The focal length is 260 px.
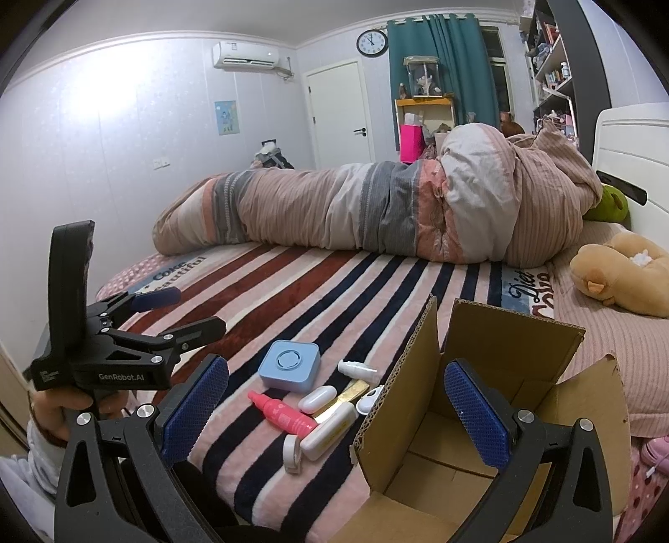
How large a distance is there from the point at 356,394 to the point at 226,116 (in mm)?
2921

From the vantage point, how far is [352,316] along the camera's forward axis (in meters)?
0.498

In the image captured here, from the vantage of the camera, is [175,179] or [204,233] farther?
[175,179]

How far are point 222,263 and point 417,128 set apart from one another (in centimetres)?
240.5

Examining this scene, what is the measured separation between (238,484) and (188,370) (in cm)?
24.0

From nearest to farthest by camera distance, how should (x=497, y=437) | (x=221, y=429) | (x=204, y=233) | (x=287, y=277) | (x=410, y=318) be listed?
1. (x=497, y=437)
2. (x=221, y=429)
3. (x=410, y=318)
4. (x=287, y=277)
5. (x=204, y=233)

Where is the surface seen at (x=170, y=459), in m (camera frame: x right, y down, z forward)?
(-0.051, 0.054, 0.054)

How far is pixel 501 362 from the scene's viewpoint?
7.83 inches

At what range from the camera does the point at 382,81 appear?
2323mm

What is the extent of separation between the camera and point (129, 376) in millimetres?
110

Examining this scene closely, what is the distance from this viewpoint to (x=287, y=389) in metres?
0.353

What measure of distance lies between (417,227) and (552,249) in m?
0.365

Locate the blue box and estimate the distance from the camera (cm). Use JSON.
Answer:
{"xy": [289, 366], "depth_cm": 36.5}

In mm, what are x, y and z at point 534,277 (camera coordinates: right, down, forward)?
(506, -20, 509)

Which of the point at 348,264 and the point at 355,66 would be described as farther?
the point at 355,66

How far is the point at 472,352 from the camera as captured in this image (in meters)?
0.213

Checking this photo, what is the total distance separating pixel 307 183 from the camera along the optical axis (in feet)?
2.323

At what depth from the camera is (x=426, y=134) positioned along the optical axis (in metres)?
2.252
